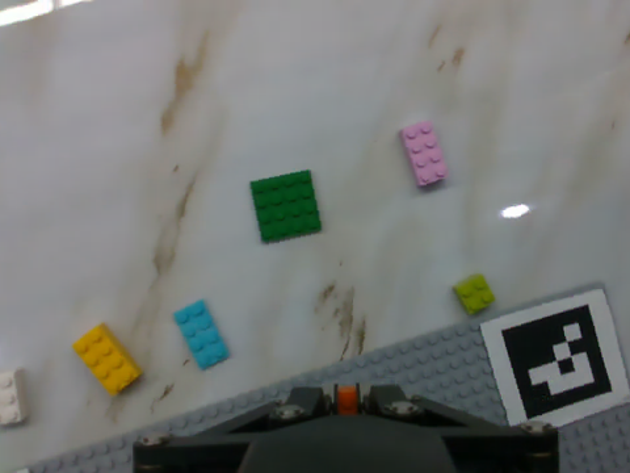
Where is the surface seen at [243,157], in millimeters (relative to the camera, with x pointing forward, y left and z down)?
(312, 37, -41)

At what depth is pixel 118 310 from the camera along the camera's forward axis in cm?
31.1

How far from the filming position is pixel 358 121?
1.032 ft

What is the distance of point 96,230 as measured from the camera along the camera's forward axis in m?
0.310

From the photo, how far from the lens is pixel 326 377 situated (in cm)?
31.3

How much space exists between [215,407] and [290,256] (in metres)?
0.086

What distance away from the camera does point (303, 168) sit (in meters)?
0.314

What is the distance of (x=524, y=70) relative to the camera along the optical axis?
0.317 meters

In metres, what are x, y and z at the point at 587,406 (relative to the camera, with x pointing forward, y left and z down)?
(0.317, -0.149, 0.093)

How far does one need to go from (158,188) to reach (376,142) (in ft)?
0.380

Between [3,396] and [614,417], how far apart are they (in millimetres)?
317

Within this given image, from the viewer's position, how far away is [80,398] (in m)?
0.310

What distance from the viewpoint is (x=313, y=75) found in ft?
1.028

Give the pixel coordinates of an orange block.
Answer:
[347,393]
